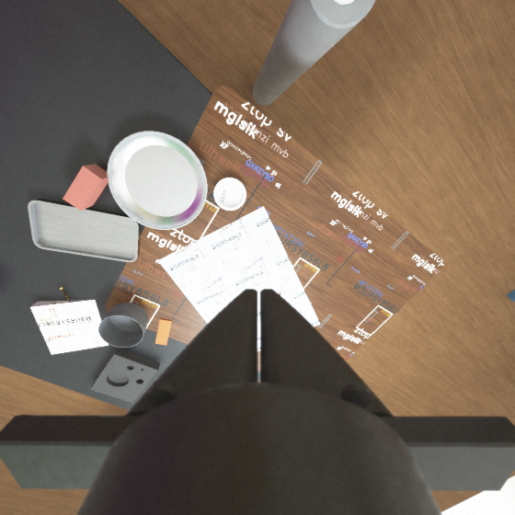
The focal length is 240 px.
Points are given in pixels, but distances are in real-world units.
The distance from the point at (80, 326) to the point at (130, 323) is 3.5 inches.
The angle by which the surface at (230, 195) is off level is 0°.
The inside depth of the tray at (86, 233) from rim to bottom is 0.3 inches.
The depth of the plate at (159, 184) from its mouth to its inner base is 0.7 inches.
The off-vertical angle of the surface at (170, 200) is 90°.
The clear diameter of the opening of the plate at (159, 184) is 5.4 inches.
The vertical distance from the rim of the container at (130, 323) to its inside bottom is 1.5 inches.
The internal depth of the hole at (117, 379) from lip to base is 0.3 inches.
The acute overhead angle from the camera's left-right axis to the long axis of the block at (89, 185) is 48°.
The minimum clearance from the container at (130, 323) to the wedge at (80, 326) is 0.7 inches.
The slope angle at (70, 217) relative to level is 0°.
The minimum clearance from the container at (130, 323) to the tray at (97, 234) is 3.6 inches.
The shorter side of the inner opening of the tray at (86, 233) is 2.9 inches.
